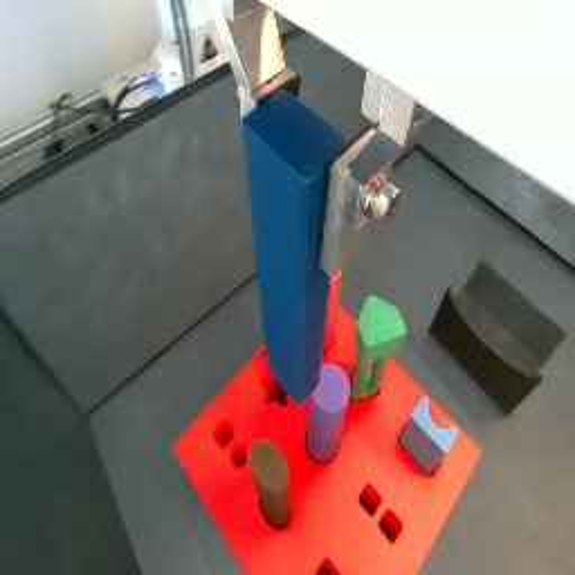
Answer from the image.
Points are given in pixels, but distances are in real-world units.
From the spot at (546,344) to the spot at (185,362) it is 47 centimetres.
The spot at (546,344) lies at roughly 45 centimetres from the camera.
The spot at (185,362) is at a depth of 48 centimetres.
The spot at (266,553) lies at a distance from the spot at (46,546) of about 19 centimetres.
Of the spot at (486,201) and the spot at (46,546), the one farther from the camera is the spot at (486,201).
